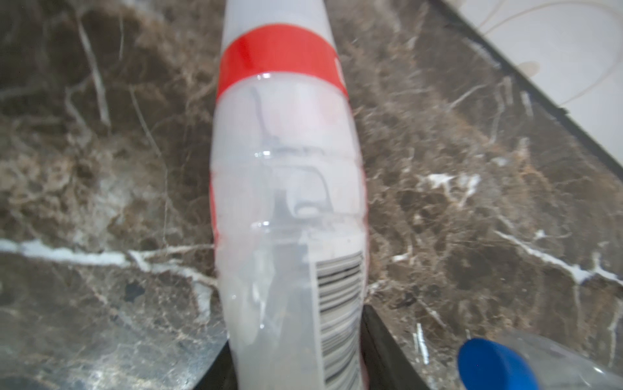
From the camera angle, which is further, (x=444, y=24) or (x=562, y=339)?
(x=562, y=339)

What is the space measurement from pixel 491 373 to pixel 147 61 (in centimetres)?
22.5

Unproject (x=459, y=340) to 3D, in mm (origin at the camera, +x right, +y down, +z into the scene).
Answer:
(104, 93, 149)

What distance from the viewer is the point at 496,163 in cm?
15.9

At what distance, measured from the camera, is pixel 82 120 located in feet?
0.313

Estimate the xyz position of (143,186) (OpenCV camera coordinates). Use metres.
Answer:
(-0.077, -0.004, 0.101)

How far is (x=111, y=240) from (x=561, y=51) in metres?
0.325

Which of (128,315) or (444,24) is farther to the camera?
(444,24)

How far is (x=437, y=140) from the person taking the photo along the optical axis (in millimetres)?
145

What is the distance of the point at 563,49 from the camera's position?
17.2cm

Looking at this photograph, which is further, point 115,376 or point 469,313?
point 469,313

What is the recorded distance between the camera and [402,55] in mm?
138

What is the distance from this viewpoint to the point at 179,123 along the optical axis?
10.5 centimetres

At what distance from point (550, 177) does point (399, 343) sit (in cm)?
17.3

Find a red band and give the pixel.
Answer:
(280,51)

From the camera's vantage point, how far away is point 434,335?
14.4cm

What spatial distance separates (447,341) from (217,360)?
15.3 cm

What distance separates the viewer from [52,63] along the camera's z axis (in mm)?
93
